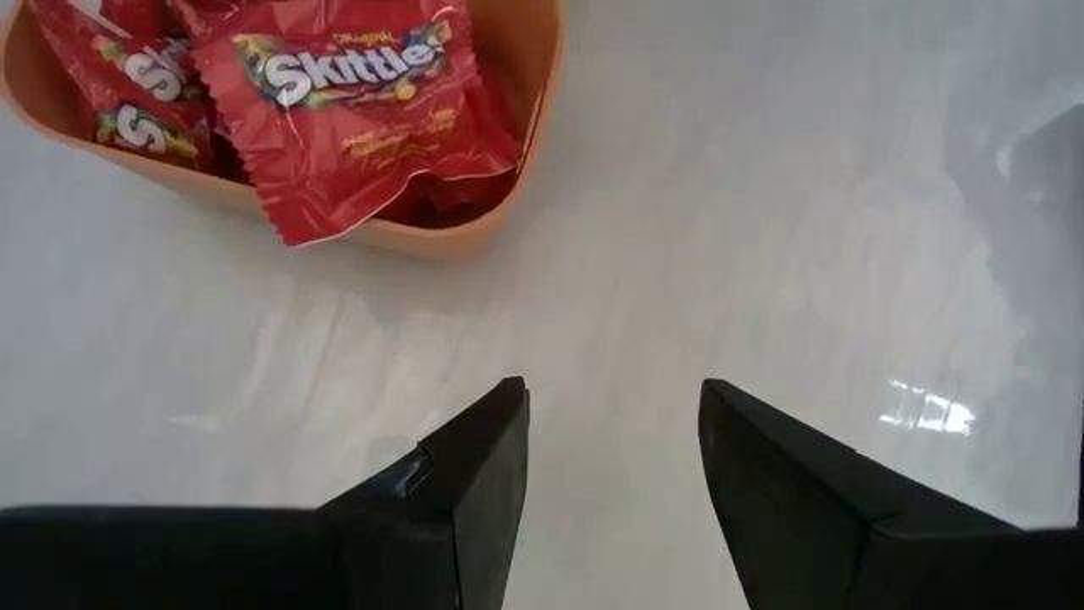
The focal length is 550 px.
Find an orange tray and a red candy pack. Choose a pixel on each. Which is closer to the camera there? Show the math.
Orange tray: pixel (520, 36), depth ~ 19.9 cm
Red candy pack: pixel (344, 82), depth ~ 15.6 cm
Comparison: 15.6 < 19.9
Answer: red candy pack
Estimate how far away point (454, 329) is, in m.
0.215
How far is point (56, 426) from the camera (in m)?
0.191
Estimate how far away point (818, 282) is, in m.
0.239
